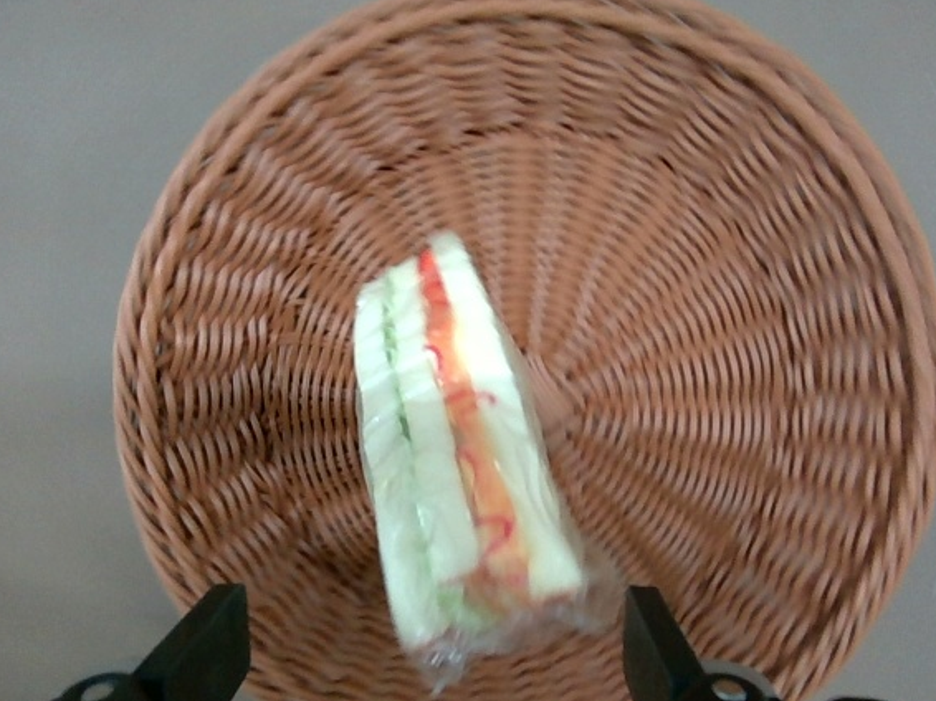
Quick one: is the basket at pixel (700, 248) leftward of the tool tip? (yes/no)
no
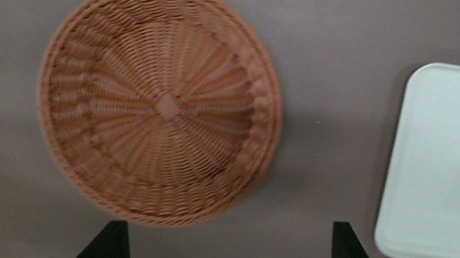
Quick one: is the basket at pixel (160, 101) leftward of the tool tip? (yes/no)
yes
